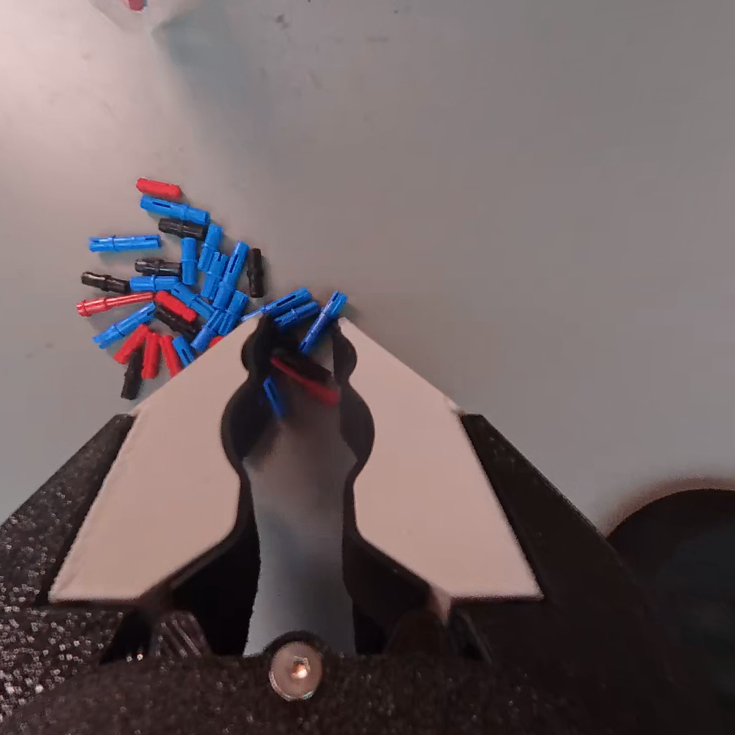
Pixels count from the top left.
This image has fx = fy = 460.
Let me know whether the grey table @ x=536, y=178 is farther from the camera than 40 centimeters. No
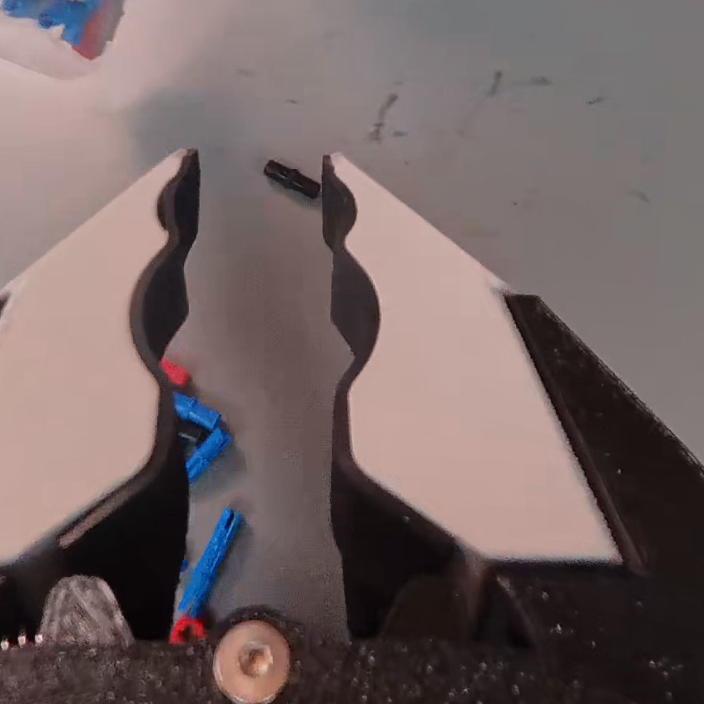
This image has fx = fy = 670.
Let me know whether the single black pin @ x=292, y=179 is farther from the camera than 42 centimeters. No
